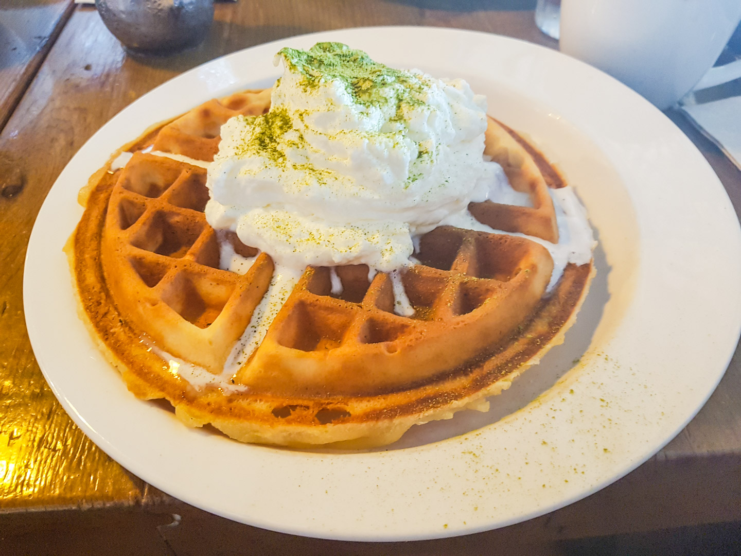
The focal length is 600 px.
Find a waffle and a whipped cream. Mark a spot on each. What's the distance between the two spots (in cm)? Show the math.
Waffle: pixel (316, 325), depth ≈ 20.8 cm
Whipped cream: pixel (356, 179), depth ≈ 20.7 cm
Gap across the image ≈ 5.2 cm
Depth gap = 20.8 − 20.7 = 0.1 cm
Distance = √(gap across the image² + depth gap²) = √(5.2² + 0.1²) = 5.2 cm
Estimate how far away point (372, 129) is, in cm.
20.9
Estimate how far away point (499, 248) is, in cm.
22.4
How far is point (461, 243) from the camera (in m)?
0.222
